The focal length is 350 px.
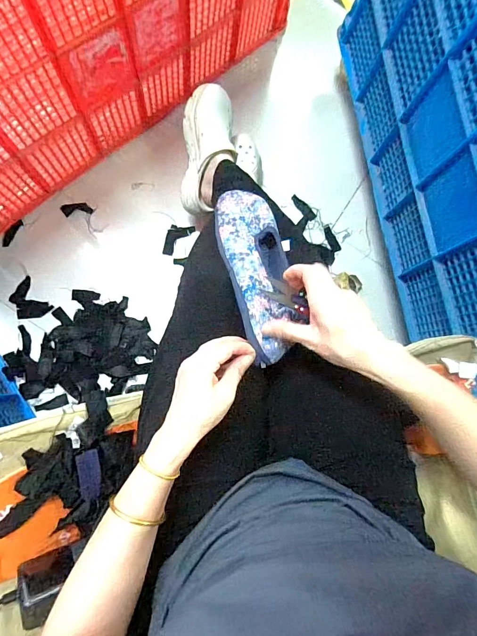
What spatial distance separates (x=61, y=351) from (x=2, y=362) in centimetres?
11.9

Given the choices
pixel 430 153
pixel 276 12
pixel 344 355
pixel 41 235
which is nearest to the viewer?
pixel 344 355

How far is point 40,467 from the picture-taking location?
40.8 cm

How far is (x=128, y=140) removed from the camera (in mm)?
909

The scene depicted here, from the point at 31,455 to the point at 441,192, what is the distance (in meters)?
0.75

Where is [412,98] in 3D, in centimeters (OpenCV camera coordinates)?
(33.8, -42.5, 68.8)

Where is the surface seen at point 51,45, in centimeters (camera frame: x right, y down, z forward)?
(-30.8, -44.7, 58.3)

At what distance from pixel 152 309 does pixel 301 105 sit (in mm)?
831

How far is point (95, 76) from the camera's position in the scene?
69.5 cm

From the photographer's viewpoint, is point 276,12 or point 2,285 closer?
point 2,285

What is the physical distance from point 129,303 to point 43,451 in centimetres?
46.3

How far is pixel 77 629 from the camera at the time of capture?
307mm

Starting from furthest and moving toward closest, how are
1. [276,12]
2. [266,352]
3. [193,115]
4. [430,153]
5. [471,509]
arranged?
[276,12], [193,115], [430,153], [471,509], [266,352]

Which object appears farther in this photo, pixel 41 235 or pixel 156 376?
pixel 41 235

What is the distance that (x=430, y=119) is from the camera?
2.109 feet

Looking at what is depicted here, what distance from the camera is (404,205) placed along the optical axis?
0.76 meters

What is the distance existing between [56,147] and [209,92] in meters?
0.35

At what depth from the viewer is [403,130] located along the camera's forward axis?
721 millimetres

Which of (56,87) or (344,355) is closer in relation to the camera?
(344,355)

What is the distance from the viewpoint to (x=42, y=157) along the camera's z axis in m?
0.76

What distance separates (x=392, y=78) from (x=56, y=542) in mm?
997

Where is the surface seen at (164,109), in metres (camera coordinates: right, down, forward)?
(-0.192, -0.542, 0.921)

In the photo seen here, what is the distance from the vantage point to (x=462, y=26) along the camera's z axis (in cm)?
55.0
